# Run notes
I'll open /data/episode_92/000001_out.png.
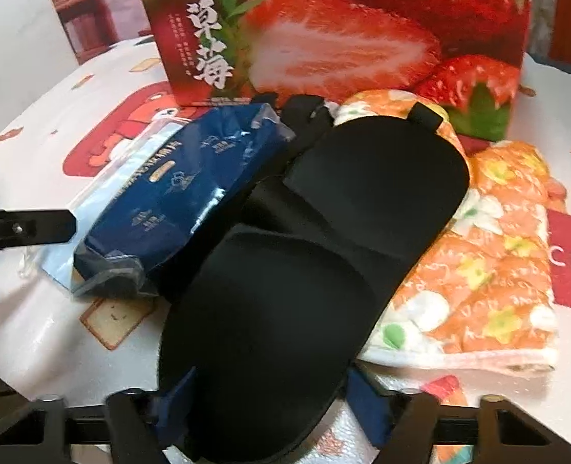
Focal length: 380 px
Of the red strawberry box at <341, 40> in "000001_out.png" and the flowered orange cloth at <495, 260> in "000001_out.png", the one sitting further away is the red strawberry box.
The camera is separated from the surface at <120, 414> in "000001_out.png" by 0.074 metres.
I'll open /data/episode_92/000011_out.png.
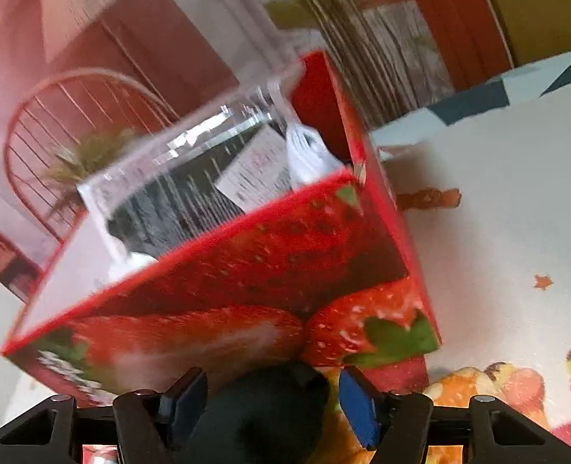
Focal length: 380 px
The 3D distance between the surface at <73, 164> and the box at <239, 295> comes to 0.606 metres.
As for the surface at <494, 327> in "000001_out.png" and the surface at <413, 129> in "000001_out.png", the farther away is the surface at <413, 129> in "000001_out.png".
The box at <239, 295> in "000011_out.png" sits 0.173 metres from the camera.
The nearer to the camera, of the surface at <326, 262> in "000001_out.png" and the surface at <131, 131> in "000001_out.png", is the surface at <326, 262> in "000001_out.png".
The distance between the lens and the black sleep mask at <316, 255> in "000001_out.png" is 0.168 metres.
